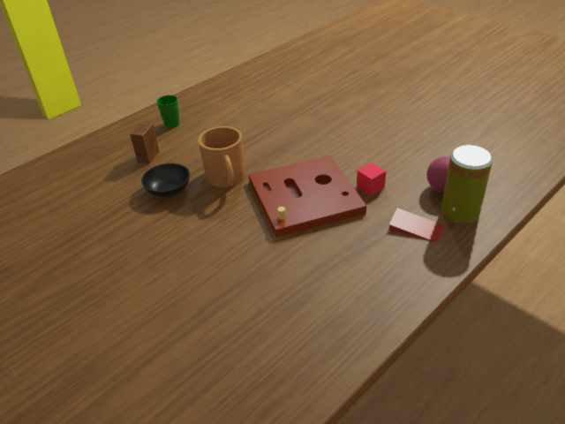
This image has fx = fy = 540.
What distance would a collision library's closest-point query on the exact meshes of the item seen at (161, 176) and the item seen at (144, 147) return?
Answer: 5.9cm
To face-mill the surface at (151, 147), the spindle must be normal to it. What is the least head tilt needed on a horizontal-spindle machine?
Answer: 0 deg
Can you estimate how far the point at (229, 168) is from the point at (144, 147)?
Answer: 22.6cm
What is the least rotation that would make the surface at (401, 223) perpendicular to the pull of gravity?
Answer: 8 deg
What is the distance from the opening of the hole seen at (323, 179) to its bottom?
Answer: 1.6cm
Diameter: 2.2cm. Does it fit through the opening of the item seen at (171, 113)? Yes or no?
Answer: yes
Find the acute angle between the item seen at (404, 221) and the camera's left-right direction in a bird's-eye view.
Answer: 26 deg
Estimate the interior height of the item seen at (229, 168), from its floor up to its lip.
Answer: 8.3cm
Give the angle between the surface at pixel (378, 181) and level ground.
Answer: 89 deg
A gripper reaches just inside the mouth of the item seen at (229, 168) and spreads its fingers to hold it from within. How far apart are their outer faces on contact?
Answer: 7.3cm
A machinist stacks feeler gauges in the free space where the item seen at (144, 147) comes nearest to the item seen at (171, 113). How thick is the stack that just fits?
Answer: 8.8cm
